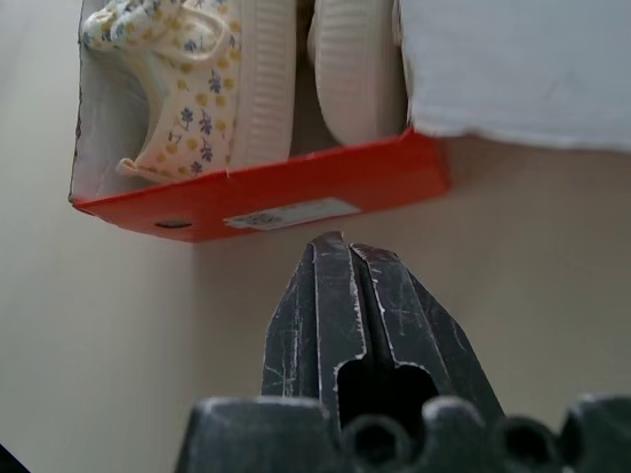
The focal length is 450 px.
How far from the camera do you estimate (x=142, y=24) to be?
0.537 ft

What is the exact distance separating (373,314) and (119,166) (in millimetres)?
149

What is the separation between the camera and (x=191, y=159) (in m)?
0.181

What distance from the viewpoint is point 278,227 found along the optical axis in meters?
0.201

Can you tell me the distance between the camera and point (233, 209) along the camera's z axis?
178 millimetres

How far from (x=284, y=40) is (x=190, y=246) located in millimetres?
105

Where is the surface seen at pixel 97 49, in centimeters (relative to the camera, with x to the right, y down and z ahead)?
(-8.8, -7.6, 18.1)

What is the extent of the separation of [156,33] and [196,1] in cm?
2.3

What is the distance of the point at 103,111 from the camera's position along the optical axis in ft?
0.636

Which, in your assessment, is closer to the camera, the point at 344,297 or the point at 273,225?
the point at 344,297

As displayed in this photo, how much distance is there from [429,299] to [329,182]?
0.273ft

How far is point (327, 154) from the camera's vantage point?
127 millimetres

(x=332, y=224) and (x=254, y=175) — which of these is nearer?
(x=254, y=175)

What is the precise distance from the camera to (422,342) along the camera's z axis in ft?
0.212

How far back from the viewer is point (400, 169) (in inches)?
5.57

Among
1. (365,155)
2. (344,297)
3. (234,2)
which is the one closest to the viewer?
(344,297)

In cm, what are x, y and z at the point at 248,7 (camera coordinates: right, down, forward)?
(-2.6, -8.8, 17.1)

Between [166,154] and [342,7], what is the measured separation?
8.7cm

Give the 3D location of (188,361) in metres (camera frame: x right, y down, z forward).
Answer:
(-0.059, 0.058, 0.210)

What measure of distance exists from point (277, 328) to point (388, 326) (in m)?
0.016

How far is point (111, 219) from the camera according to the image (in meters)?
0.191

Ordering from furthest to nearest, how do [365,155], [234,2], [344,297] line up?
[234,2]
[365,155]
[344,297]

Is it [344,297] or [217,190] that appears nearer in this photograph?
[344,297]
